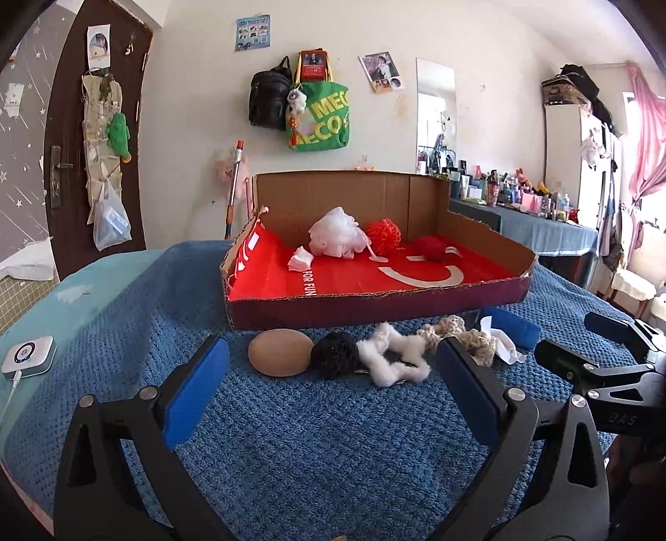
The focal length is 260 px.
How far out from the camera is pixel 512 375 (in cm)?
16.4

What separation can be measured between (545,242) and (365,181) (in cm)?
118.3

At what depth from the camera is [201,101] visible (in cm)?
113.5

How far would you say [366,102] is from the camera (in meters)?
1.277

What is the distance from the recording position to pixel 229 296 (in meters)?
0.217

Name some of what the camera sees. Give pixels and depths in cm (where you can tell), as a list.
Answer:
- white mesh puff (336,234)
- black scrunchie (335,360): 17.8 cm
- white fluffy scrunchie (393,360): 19.6 cm
- tan egg-shaped sponge (280,352): 19.2 cm
- red yarn ball (431,248): 41.6 cm
- cable (16,378)

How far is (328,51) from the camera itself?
112.4cm

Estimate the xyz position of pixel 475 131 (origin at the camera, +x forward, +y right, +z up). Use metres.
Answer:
(1.402, 1.005, 0.938)

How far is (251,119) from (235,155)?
22.8 centimetres

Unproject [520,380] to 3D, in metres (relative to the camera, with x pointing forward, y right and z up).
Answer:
(0.157, 0.161, -0.096)

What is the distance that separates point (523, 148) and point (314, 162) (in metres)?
1.681

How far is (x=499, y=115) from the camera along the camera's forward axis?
4.484 feet

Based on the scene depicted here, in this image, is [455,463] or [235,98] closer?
[455,463]

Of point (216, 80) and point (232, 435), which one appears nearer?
point (232, 435)

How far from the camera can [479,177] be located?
58.61 inches

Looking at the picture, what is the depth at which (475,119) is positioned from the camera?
1.370m

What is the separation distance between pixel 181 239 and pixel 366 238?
1.424 meters

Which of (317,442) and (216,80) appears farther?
(216,80)
